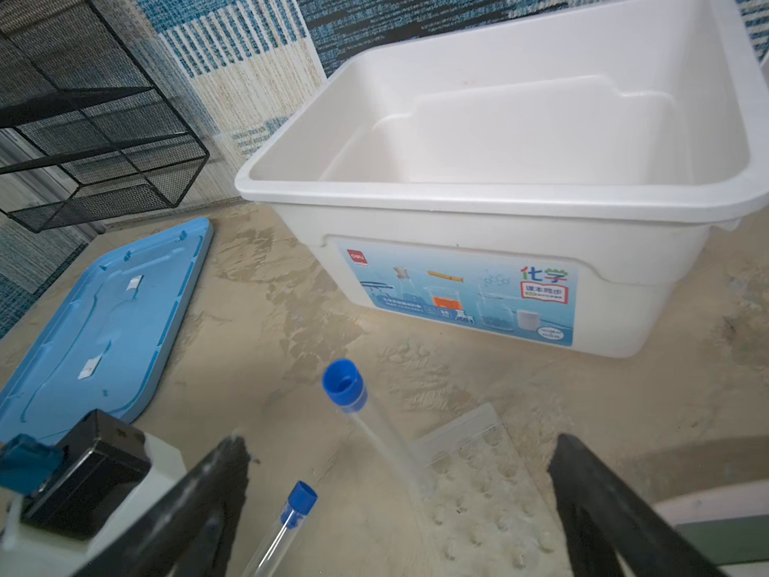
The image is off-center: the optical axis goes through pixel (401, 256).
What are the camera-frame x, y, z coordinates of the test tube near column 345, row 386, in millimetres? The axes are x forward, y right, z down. [148, -23, 50]
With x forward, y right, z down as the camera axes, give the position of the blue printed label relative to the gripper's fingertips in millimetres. [159, 76, -26]
